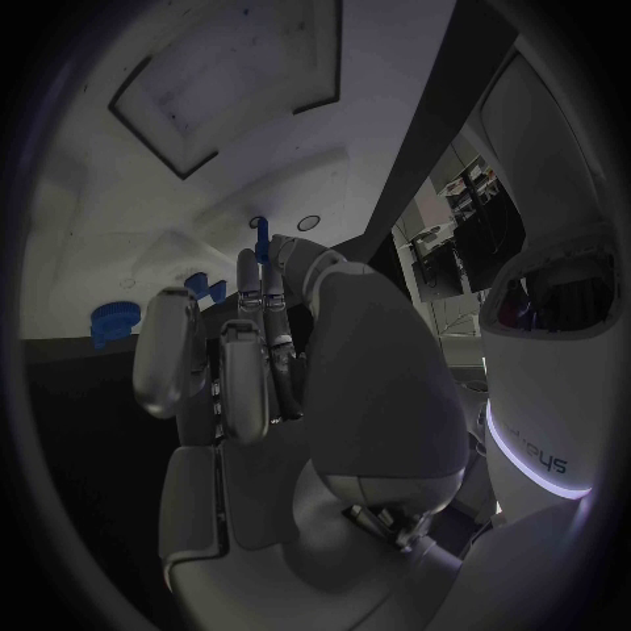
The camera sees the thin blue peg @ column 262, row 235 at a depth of 0.121 metres.
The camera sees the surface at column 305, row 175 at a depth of 0.099 metres.
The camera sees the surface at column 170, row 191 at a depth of 0.067 metres.
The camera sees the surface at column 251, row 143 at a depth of 0.070 metres.
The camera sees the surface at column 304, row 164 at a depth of 0.093 metres.
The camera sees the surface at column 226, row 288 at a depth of 0.212 metres.
